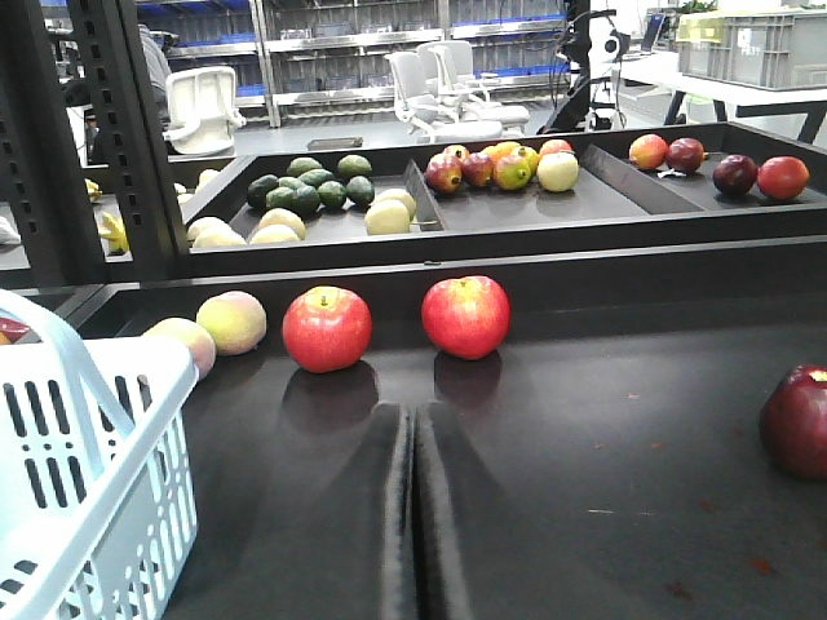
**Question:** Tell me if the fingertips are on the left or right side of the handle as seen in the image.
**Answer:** Right

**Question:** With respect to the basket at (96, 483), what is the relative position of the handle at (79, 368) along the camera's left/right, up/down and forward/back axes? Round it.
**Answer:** 0 cm left, 6 cm up, 1 cm back

